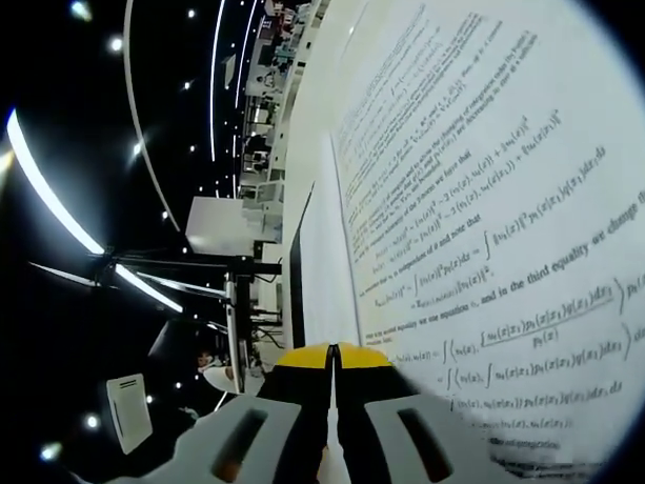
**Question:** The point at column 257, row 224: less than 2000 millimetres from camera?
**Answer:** no

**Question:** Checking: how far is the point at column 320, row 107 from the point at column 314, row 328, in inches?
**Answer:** 12

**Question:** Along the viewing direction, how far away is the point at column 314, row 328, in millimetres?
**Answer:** 225

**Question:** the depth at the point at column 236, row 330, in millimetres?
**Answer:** 454

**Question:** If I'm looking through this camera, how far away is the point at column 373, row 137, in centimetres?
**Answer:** 11

